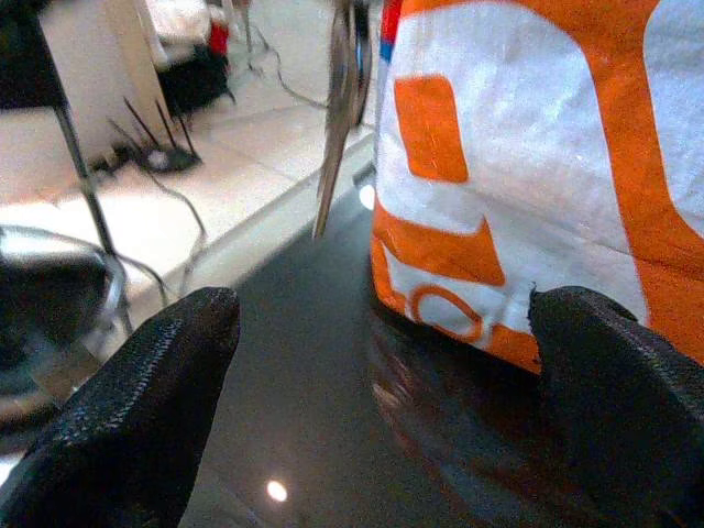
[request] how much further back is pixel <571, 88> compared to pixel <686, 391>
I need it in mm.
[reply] Around 119 mm, I think.
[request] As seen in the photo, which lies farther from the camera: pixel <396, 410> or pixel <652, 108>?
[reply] It would be pixel <396, 410>.
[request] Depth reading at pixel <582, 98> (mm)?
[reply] Close to 179 mm.
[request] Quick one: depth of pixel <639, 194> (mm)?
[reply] I'd say 180 mm.
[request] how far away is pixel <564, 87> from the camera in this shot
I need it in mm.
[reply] I'd say 182 mm.
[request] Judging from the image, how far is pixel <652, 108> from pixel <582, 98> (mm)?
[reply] Close to 25 mm.
